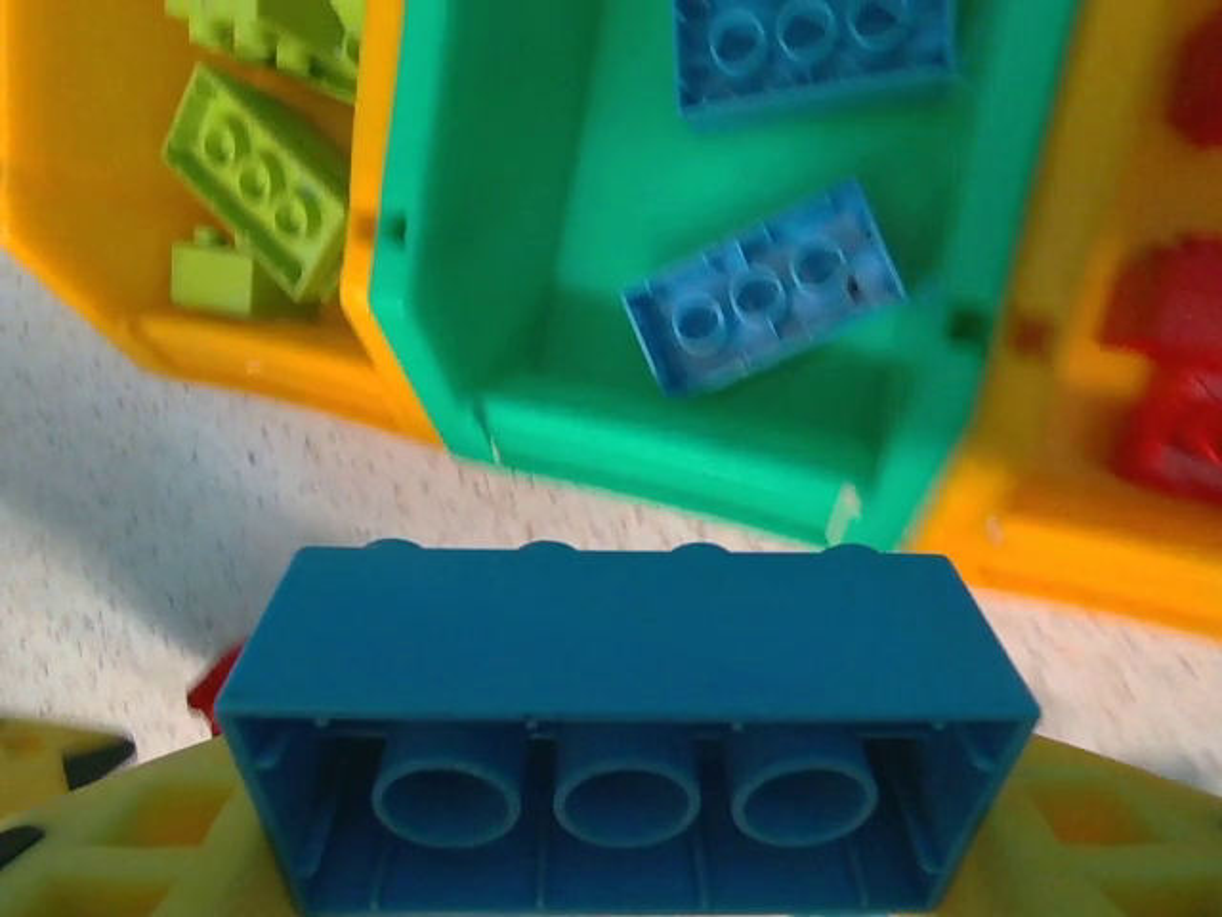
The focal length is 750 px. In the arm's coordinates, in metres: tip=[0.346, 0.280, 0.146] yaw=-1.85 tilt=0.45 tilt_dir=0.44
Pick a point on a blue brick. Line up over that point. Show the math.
Blue brick: pixel (629, 705)
Where the gripper would land: (625, 743)
Gap right in the image ≈ 0.011 m
Gap up in the image ≈ 0.021 m
Image right, in the arm's axes = (cos(yaw), sin(yaw)) = (cos(-1.85), sin(-1.85)) = (-0.276, -0.961)
Image up, in the arm's axes = (-sin(yaw), cos(yaw)) = (0.961, -0.276)
Move = gap right * image right + gap up * image up = 0.011 * (-0.276, -0.961) + 0.021 * (0.961, -0.276) = (0.017, -0.016) m
Target = tip + move = (0.346, 0.280) + (0.017, -0.016) = (0.363, 0.264) m
Distance to move = sqrt(0.017^2 + (-0.016)^2) = 0.023 m
Lined up before moving (within 0.02 m)? 0.023 >= 0.02, so no
